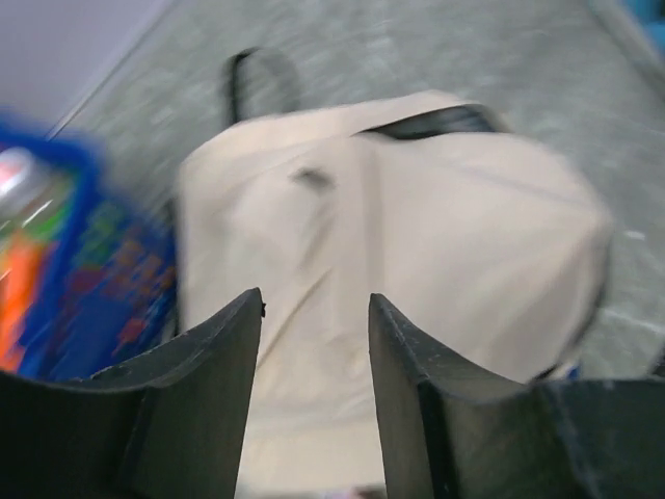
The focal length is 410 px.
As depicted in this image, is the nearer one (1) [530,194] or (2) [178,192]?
(1) [530,194]

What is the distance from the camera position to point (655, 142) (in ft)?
1.415

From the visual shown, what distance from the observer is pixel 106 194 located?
0.304 metres

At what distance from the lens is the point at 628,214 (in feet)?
1.370

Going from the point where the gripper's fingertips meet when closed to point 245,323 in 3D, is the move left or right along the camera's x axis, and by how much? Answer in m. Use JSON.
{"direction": "left", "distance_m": 0.020}

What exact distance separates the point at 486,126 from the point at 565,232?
170 millimetres

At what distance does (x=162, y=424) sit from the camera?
0.211 ft

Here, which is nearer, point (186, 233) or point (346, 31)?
point (186, 233)

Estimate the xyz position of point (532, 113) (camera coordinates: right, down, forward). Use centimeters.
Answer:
(22.9, -15.7, 45.9)

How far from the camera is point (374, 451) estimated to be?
339 millimetres

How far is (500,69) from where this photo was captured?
47.8 centimetres

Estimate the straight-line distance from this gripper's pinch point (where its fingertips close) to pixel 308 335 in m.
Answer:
0.216

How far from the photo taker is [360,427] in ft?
1.134

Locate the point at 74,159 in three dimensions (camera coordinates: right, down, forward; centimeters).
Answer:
(-18.4, -6.6, 28.8)

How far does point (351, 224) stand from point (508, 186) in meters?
0.132

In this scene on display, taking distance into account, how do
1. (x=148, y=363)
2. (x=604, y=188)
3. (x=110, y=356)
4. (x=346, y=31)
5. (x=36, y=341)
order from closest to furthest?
(x=148, y=363) → (x=36, y=341) → (x=110, y=356) → (x=604, y=188) → (x=346, y=31)

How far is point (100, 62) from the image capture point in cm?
55.8

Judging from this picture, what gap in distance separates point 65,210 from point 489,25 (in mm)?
501

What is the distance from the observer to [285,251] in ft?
1.256

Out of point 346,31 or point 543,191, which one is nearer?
point 543,191

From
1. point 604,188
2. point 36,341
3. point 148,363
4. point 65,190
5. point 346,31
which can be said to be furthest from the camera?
point 346,31

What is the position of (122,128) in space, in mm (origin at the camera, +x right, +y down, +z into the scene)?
(-277, -164, 535)

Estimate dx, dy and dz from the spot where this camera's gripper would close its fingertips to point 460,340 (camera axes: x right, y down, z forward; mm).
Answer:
(107, 51, 166)

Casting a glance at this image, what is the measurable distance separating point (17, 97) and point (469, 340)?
592 mm

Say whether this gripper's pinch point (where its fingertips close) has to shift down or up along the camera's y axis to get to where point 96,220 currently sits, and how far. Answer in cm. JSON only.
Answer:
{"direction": "up", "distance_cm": 4.1}

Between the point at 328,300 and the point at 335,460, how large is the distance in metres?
0.137

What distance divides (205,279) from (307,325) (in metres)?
0.133
